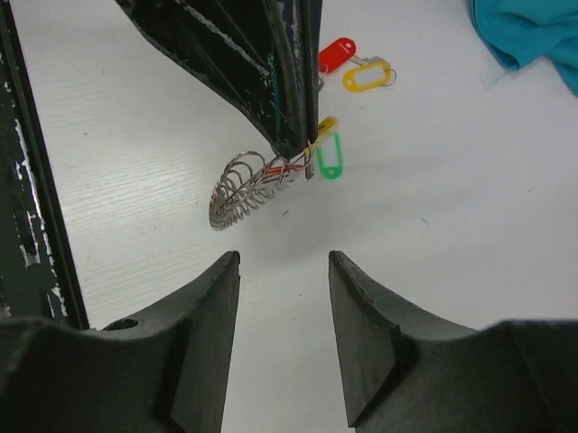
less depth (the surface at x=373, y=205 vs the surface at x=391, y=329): the surface at x=391, y=329
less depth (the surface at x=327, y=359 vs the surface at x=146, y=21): the surface at x=146, y=21
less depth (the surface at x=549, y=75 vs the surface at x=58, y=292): the surface at x=58, y=292
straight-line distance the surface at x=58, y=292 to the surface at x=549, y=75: 0.517 m
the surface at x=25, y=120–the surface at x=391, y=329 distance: 0.345 m
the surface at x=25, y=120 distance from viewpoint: 0.293 m
